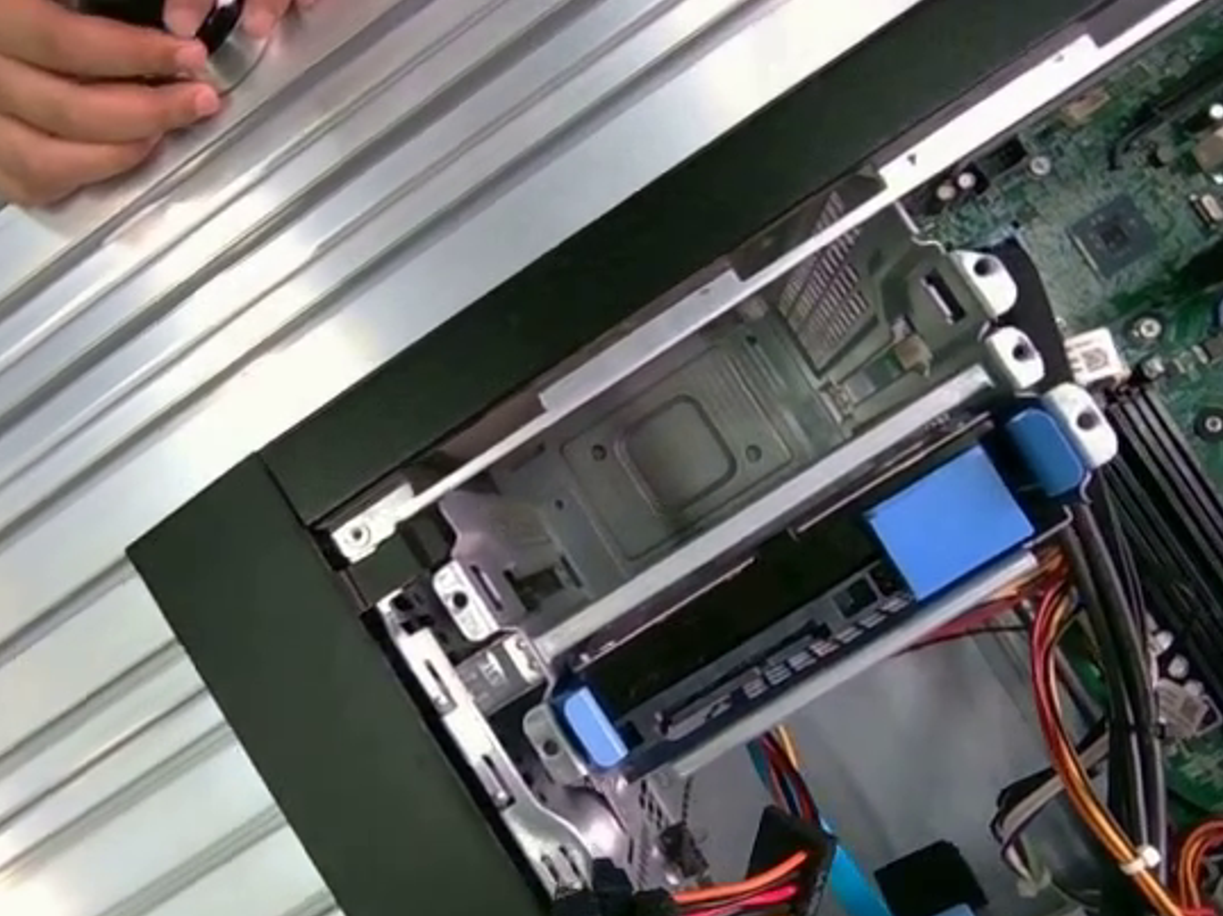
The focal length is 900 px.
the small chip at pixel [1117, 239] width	2.2 cm
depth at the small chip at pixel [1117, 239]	30.1 cm
